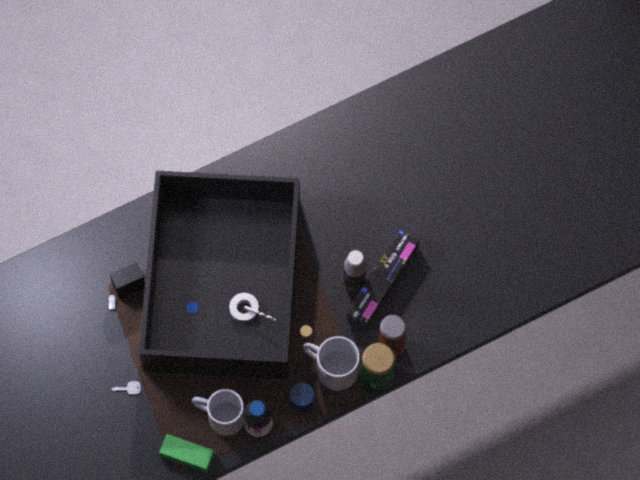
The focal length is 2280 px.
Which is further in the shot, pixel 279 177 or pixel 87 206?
pixel 87 206

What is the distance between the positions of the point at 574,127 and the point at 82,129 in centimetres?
146.8

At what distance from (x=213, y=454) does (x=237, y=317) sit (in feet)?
0.964

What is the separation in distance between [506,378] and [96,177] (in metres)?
1.151

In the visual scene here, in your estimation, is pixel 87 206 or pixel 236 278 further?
pixel 87 206

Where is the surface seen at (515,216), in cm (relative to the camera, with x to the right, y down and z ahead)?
(41.4, -5.0, 482.1)

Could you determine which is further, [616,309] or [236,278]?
[616,309]

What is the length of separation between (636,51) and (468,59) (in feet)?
1.203

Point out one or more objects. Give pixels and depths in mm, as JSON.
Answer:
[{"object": "can", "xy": [378, 366], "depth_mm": 4578}, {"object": "box", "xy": [127, 280], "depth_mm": 4697}]

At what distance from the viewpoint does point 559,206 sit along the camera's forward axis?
482.9 cm

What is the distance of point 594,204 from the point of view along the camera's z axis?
4830 mm

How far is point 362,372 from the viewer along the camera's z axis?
465.0cm

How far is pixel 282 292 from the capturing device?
475.7 centimetres

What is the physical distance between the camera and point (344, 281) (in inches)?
187.16

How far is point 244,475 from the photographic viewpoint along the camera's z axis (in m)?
5.485

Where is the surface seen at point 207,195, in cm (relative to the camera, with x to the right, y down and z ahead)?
(-23.8, -9.4, 481.7)

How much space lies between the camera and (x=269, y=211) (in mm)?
4820

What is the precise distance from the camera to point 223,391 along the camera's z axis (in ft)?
15.086
